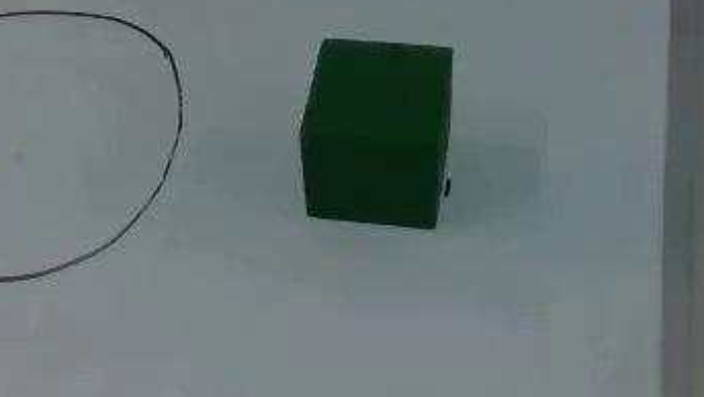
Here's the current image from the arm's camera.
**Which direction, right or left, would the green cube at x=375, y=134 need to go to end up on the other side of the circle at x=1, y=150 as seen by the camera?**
left

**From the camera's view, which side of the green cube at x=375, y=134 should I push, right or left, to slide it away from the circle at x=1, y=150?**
left

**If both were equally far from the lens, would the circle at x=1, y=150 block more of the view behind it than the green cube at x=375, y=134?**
yes

